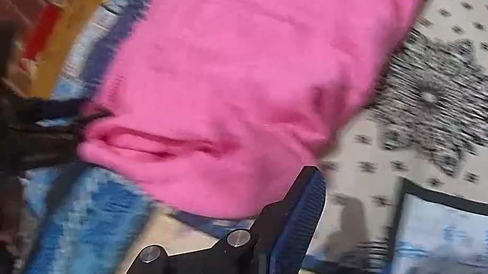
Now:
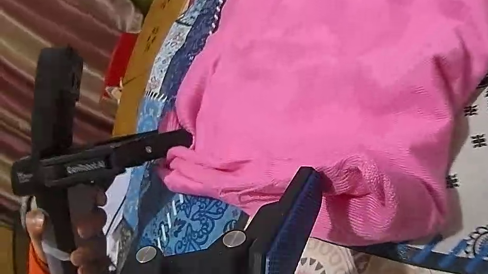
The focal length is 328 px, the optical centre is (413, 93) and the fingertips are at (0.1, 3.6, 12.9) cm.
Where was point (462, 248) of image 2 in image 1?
[346, 259]
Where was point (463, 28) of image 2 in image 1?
[350, 64]
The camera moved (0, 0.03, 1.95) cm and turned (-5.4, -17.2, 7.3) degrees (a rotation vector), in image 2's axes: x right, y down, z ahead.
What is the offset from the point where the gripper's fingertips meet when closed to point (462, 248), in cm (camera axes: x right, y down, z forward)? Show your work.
Same point in image 1: (346, 259)
Lens distortion: too large to triangulate
Depth ≈ 11.9 cm
Right of the camera ≈ 2.0 cm
Down from the camera ≈ 6.2 cm
From the fingertips = (right, down, depth) - fingertips = (2.0, 6.2, 11.9) - (0.1, 3.6, 12.9) = (1.9, 2.6, -1.0) cm
Between the fingers? no
